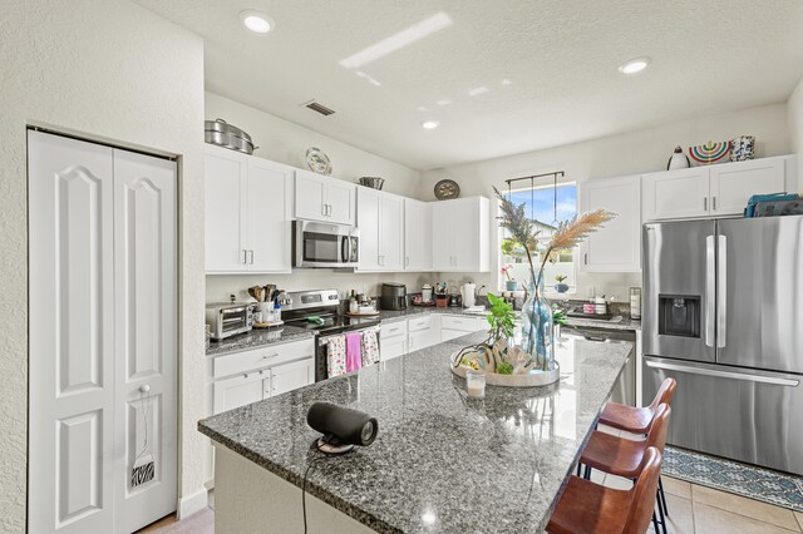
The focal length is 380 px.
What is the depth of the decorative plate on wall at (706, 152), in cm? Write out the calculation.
Edges: (689, 158), (731, 147)
Real span ≈ 38.3 cm
Span in pixels = √((731 - 689)² + (158 - 147)²) = 43 px
Distance = focal length × real span / span in pixels = 380 × 38.3 / 43 = 338.5 cm
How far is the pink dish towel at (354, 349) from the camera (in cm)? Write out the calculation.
Edges: (353, 332), (354, 371)
Real span ≈ 34.3 cm
Span in pixels = √((354 - 353)² + (371 - 332)²) = 39 px
Distance = focal length × real span / span in pixels = 380 × 34.3 / 39 = 334.2 cm
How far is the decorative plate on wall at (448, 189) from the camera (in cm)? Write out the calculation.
Edges: (433, 189), (460, 189)
Real span ≈ 36.2 cm
Span in pixels = 460 - 433 = 27 px
Distance = focal length × real span / span in pixels = 380 × 36.2 / 27 = 509.5 cm
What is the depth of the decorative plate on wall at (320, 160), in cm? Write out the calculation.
Edges: (318, 148), (318, 173)
Real span ≈ 25.2 cm
Span in pixels = 173 - 148 = 25 px
Distance = focal length × real span / span in pixels = 380 × 25.2 / 25 = 383.0 cm
